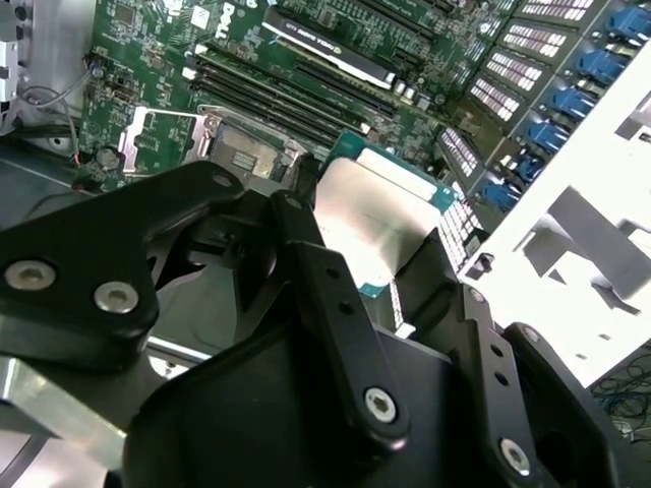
pixel (594, 429) depth (centimeters):
9
proximity winner pixel (36, 190) vs pixel (261, 391):
pixel (261, 391)
pixel (21, 427) distance from viewpoint (centimeters):
7
depth of pixel (268, 332) (centimeters):
8
depth at pixel (198, 336) (centimeters):
29
pixel (279, 251) camera depth (centimeters):
10
estimated 3D distance, pixel (198, 336) to pixel (21, 427) (centimeters):
23
true distance pixel (279, 251) to pixel (594, 429) (centimeters):
8
